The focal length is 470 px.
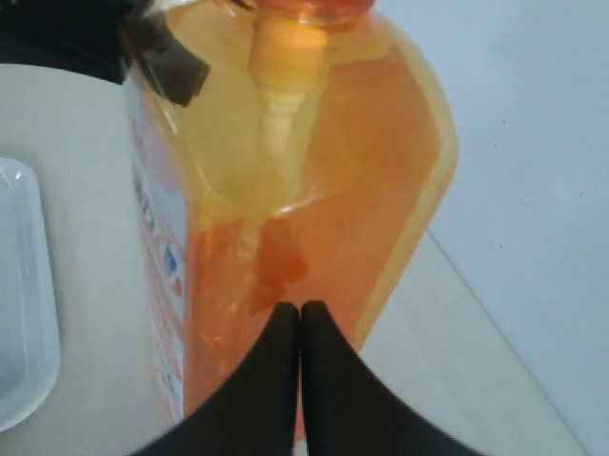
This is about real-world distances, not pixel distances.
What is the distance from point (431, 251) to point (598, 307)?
0.125 metres

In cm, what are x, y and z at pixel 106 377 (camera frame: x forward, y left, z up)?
(24.8, 10.3, -8.9)

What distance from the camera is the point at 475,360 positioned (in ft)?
0.987

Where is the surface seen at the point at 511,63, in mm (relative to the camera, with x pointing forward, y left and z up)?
(286, -126, 88)

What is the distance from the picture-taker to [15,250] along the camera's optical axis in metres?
0.291

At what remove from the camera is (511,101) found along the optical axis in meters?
0.290

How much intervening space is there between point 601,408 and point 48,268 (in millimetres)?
325

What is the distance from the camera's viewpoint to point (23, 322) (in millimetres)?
259

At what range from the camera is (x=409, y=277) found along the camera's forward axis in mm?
339

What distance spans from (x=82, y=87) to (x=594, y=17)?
0.394 m

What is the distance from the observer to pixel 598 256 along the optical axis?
0.823ft

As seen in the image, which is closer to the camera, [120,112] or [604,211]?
[604,211]

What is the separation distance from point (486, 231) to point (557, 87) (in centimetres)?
10.3

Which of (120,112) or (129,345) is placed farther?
(120,112)

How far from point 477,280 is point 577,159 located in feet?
0.374

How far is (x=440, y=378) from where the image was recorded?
0.286m

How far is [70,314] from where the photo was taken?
268mm

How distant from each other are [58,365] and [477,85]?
0.299 m

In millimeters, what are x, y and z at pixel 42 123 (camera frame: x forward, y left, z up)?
(380, 209, 68)

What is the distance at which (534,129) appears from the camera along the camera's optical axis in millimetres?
277
